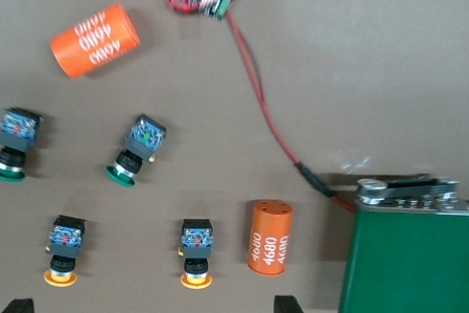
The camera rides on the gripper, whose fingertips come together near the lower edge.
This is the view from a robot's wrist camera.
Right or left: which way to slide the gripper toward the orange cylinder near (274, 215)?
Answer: right
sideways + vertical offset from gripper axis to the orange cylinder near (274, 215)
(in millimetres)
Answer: 112 mm to the right, 33 mm down
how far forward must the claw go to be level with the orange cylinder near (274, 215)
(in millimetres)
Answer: roughly 287 mm
